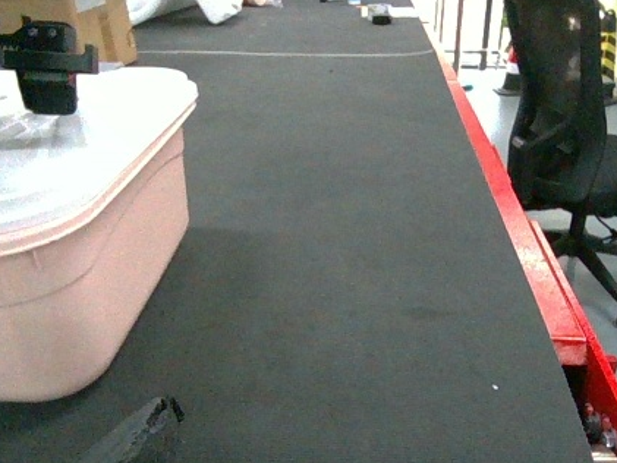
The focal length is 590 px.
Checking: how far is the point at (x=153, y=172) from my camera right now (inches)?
The distance from the camera to the point at (x=153, y=172) is 19.0 inches.
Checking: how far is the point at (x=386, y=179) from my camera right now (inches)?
The distance from the camera to the point at (x=386, y=179) is 30.5 inches.
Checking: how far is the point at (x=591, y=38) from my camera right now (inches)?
The distance from the camera to the point at (x=591, y=38) is 55.5 inches.
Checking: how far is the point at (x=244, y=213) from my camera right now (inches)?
The distance from the camera to the point at (x=244, y=213) is 27.3 inches.
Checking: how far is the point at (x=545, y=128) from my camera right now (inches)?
The distance from the camera to the point at (x=545, y=128) is 69.0 inches.
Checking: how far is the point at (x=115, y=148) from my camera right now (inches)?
The distance from the camera to the point at (x=115, y=148) is 16.4 inches.
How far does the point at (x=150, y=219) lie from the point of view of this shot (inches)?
Along the camera's viewing axis, the point at (x=150, y=219) is 19.1 inches out.
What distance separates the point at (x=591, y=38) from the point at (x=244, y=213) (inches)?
The point at (x=244, y=213) lies at a distance from the point at (x=591, y=38) of about 44.8 inches.
